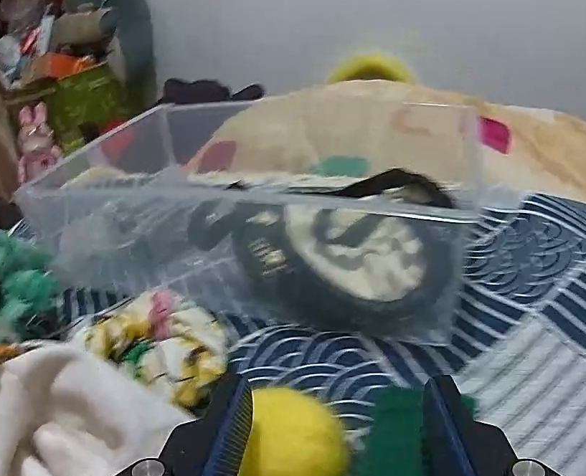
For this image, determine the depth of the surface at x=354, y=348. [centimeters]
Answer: 19.8 cm.
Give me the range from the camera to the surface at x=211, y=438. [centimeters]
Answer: 8.4 cm.
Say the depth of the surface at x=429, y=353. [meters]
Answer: 0.189 m.
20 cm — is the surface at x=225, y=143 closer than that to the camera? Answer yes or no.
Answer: No.
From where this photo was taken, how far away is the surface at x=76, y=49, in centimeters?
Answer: 158.7 cm.
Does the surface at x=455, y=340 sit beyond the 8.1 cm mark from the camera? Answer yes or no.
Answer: Yes.
